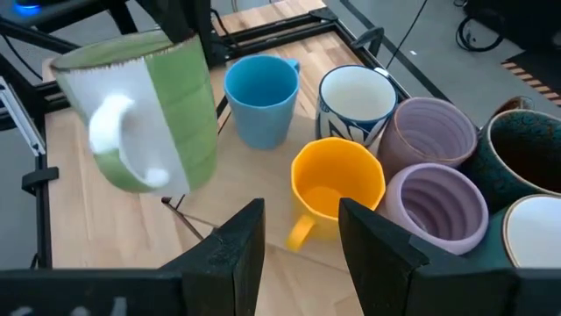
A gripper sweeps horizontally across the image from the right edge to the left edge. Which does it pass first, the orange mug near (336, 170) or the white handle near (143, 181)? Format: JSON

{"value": "the orange mug"}

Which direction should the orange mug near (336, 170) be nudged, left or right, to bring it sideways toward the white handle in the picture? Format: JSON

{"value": "left"}

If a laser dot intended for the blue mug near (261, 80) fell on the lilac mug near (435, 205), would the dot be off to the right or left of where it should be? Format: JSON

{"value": "right"}

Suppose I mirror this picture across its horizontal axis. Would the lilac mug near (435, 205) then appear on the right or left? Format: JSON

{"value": "right"}

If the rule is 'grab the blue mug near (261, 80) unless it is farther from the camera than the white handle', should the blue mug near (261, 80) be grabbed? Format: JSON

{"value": "no"}

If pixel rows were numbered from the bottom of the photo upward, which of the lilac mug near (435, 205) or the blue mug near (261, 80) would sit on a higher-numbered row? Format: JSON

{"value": "the blue mug"}

